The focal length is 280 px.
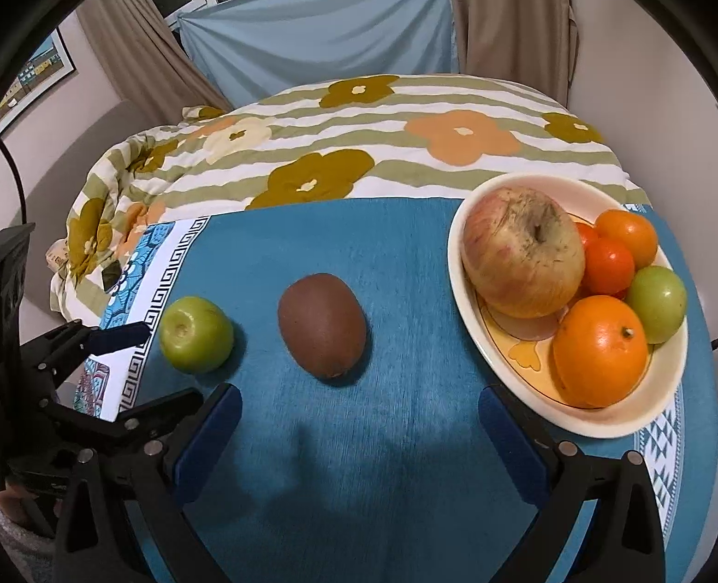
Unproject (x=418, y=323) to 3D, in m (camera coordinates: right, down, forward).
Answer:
(0.037, 0.020, 0.175)

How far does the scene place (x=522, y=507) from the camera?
10.3 cm

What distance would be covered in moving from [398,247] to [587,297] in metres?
0.14

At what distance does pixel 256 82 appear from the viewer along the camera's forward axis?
110.6cm

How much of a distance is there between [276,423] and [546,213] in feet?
0.64

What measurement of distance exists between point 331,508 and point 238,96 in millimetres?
1704

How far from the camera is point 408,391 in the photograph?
154 mm

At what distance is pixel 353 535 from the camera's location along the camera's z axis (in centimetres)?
11.4

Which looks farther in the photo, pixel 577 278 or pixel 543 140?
pixel 543 140

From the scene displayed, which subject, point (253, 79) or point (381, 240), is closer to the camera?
point (381, 240)

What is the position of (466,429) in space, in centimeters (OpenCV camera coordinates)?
(6.0, 7.6, 13.6)

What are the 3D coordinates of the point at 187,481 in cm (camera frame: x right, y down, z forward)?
(-4.9, 5.3, 5.6)

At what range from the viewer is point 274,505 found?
129 millimetres

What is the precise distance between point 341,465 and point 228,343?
107mm

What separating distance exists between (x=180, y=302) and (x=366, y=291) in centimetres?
12.8

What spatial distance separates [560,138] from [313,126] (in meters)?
0.71

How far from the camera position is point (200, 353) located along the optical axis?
15.4 cm

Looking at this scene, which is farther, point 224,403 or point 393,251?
point 393,251

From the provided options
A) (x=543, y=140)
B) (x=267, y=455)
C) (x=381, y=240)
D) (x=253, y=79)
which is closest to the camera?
(x=267, y=455)

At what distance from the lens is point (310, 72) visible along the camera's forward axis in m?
1.08

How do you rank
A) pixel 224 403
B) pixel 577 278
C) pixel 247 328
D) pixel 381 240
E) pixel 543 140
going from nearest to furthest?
pixel 224 403, pixel 577 278, pixel 247 328, pixel 381 240, pixel 543 140

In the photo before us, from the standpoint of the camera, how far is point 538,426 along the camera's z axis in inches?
2.81

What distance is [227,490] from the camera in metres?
0.14
